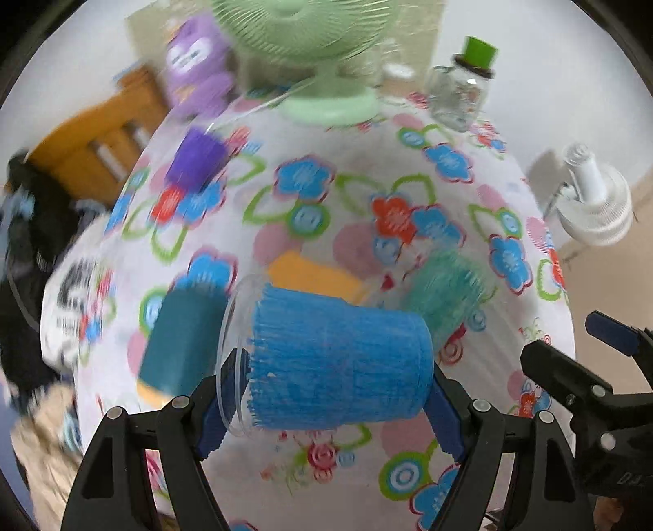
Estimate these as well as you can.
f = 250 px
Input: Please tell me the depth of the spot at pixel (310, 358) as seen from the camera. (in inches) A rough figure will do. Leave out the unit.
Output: 3
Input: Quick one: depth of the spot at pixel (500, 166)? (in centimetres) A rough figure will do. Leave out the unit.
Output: 33
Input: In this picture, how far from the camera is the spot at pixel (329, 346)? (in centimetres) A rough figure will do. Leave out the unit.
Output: 8
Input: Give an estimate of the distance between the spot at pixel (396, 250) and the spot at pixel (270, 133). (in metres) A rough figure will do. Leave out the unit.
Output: 0.26
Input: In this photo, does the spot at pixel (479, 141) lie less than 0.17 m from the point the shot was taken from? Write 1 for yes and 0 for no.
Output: 0
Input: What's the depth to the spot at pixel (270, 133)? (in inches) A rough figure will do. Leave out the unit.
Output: 13
